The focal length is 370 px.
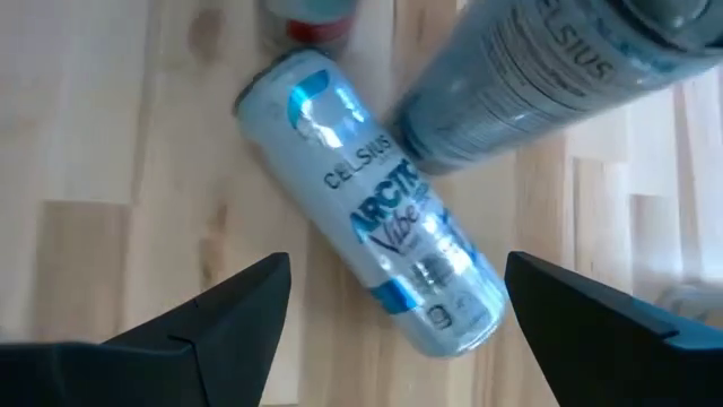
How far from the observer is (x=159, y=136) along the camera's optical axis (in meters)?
0.20

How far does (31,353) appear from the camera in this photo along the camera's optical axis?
1.36 inches

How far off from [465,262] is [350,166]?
0.07 m

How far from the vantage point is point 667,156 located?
26.9cm

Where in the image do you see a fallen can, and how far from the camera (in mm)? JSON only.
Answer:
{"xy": [373, 244], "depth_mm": 162}

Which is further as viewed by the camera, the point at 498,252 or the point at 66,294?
the point at 498,252

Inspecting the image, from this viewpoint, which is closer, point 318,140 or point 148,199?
point 318,140

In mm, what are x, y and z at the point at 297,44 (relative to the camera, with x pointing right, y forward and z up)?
(-36, 186, 81)

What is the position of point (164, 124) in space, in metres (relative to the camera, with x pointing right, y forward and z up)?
(-0.110, 0.197, 0.043)

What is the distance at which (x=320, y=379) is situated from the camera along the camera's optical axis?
0.20 meters

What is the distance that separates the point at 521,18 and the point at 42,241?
0.23m

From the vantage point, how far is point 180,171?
19.7 cm

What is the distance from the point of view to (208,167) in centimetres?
20.0

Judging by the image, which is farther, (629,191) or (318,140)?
(629,191)

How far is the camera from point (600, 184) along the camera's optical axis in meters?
0.25

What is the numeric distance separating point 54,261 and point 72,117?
0.243 feet

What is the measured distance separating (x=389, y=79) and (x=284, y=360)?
175 millimetres

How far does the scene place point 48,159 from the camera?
0.18 m

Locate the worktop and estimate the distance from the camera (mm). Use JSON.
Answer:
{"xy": [102, 147], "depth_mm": 189}
